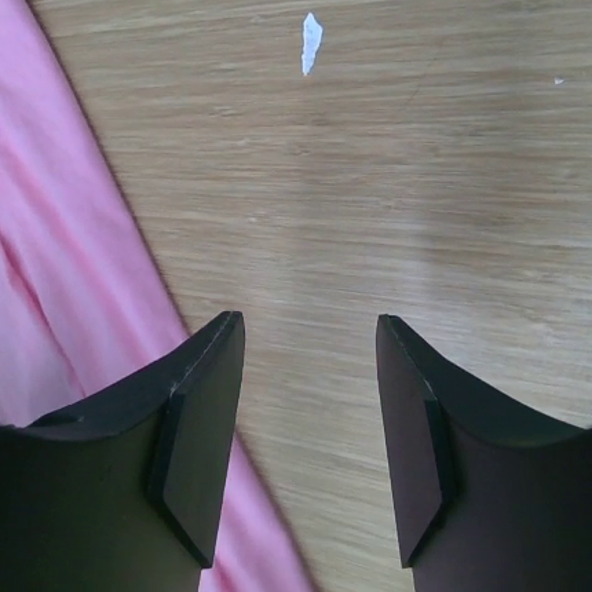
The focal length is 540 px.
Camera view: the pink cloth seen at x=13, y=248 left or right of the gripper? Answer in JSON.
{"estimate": "left"}
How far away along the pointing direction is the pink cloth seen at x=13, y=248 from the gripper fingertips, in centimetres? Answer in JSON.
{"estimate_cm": 16.3}
